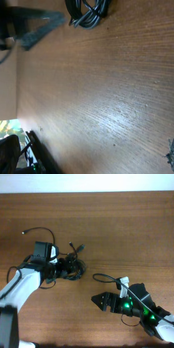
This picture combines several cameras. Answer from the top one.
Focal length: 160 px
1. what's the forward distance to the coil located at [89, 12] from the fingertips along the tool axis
about 149 mm
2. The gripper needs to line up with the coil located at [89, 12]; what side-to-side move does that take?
left 11 mm
